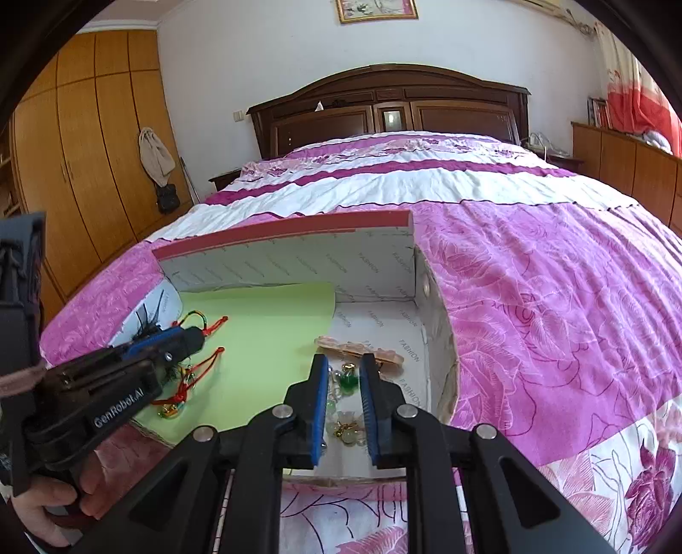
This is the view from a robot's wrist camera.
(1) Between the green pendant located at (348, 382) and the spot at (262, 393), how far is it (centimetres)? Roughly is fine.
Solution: 6 cm
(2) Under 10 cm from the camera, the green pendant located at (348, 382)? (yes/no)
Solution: No
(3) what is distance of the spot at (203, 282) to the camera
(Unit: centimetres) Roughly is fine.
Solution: Somewhere near 25 cm.
